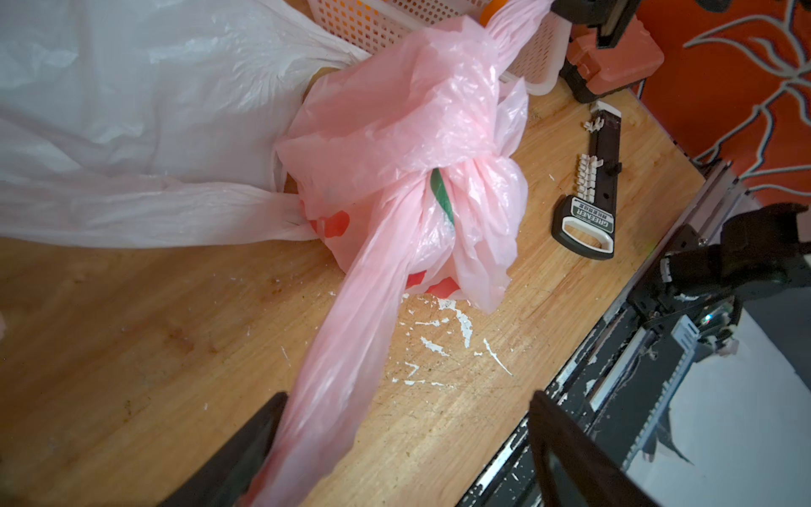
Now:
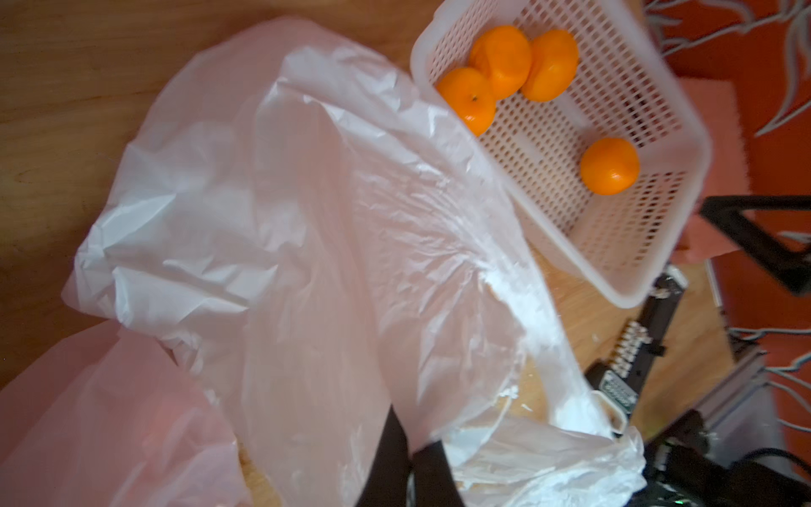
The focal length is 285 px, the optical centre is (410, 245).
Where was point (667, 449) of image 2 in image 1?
[667, 260]
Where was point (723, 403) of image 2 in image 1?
[709, 214]
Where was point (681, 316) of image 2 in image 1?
[631, 146]
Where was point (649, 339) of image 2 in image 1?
[600, 161]
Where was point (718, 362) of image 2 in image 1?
[686, 178]
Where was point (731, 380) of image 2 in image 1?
[709, 194]
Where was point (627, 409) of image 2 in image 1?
[607, 229]
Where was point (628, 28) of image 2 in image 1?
out of view
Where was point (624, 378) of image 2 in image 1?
[592, 202]
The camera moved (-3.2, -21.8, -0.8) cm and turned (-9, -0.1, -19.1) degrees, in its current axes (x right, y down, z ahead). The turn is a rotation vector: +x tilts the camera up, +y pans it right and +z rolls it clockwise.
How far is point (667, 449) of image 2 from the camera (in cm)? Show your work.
In image 1: (667, 260)
Lens distortion: small, but non-square pixels can throw off triangulation
Depth ≈ 44.5 cm
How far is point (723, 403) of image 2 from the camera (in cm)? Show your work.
In image 1: (709, 214)
Lens distortion: small, but non-square pixels can throw off triangulation
Depth ≈ 51.1 cm
